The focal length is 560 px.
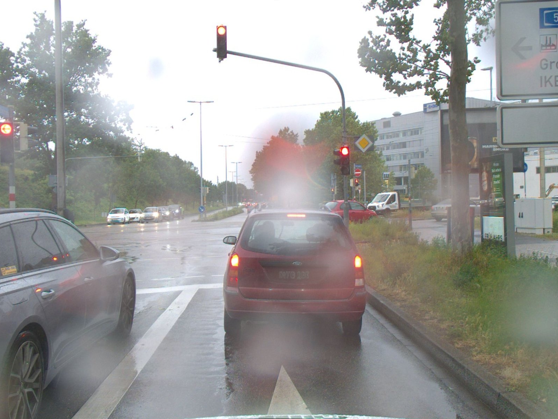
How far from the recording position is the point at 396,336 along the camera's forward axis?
23.7 ft

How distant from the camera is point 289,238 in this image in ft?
19.9

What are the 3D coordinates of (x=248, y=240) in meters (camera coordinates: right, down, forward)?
(-0.33, 0.32, 6.14)

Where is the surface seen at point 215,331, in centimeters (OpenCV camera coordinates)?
(-68, 123, 598)

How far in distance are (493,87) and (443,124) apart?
2.36ft

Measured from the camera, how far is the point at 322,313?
19.8 ft

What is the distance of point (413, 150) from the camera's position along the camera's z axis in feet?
23.6

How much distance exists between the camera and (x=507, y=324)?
6185 millimetres

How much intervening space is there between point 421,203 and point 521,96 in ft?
5.57

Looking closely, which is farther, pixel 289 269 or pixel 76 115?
pixel 76 115

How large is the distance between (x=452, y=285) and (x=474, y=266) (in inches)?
18.4

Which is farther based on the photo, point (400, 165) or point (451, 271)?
point (451, 271)

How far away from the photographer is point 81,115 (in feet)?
194

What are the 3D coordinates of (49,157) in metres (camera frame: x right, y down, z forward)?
(-25.82, -5.59, 63.03)

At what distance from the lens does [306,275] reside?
6085mm

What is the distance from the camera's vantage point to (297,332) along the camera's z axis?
6043 mm

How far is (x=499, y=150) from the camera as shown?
6982 mm

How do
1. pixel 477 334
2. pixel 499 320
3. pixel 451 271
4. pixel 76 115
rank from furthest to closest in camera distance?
pixel 76 115
pixel 451 271
pixel 477 334
pixel 499 320

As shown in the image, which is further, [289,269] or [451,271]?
[451,271]

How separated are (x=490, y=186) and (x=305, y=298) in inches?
111

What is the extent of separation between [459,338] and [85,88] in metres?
64.8

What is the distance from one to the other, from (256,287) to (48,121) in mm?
60743

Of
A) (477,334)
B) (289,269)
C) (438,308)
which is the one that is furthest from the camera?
(438,308)
